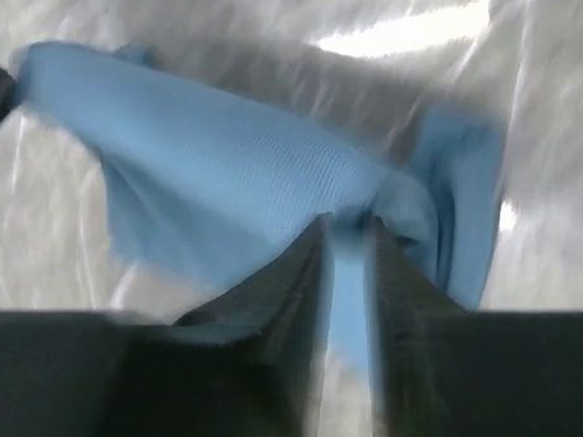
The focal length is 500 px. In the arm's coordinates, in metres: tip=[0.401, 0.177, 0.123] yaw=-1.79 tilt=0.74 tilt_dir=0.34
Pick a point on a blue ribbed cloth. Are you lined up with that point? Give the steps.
Blue ribbed cloth: at (217, 175)
Where the gripper would land if it went straight down: (390, 194)
Error right in the picture ≈ -0.062 m
Error up in the picture ≈ 0.005 m
Picture right, in the arm's axes = (cos(yaw), sin(yaw)) = (cos(-1.79), sin(-1.79)) = (-0.217, -0.976)
Picture up, in the arm's axes = (-sin(yaw), cos(yaw)) = (0.976, -0.217)
Move = error right · picture right + error up · picture up = -0.062 · (-0.217, -0.976) + 0.005 · (0.976, -0.217) = (0.018, 0.059) m
Target = tip + move = (0.401, 0.177) + (0.018, 0.059) = (0.419, 0.236) m
Distance to move = √(0.018² + 0.059²) = 0.062 m
Lined up (within 0.02 m)? 0.062 ≥ 0.02, so no
